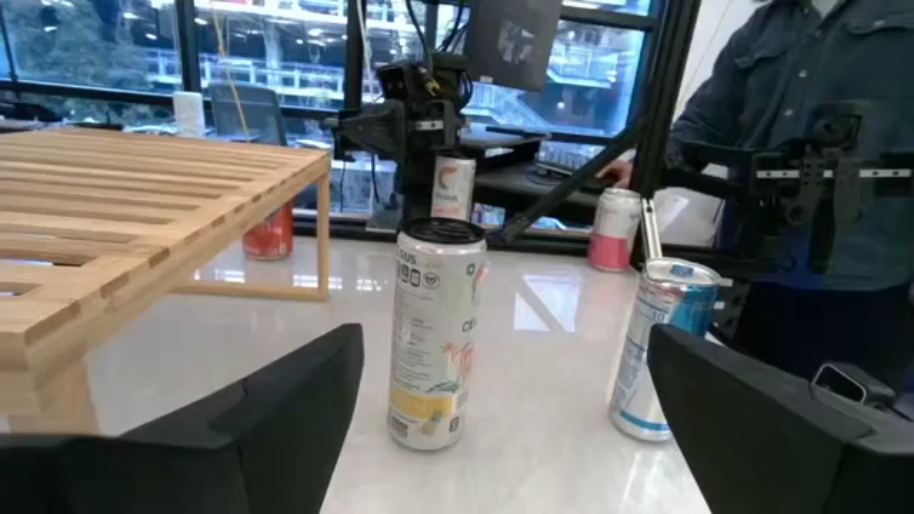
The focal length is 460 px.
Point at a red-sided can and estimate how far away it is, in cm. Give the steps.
Position in the image: (617, 220)
Opposite edges: (604, 268), (624, 191)
Span in pixels = √((624 − 604)² + (268 − 191)²) = 80 px
Physical span ≈ 12.3 cm
Distance = focal length × physical span / span in pixels = 460 × 12.3 / 80 = 70.7 cm
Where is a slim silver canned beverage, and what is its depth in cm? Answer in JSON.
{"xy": [439, 242], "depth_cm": 27.5}
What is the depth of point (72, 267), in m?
0.16
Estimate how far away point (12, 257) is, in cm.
16.3
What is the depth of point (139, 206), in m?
0.23
